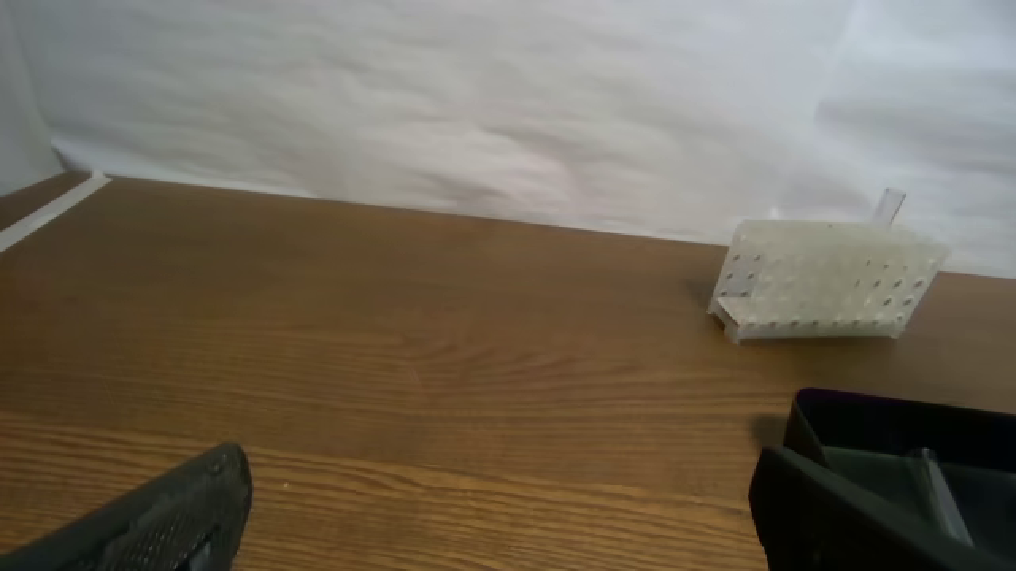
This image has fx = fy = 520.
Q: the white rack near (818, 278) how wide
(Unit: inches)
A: 4.0 in
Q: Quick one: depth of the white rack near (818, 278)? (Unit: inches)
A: 17.2 in
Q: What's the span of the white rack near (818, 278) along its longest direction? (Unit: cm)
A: 17.7 cm
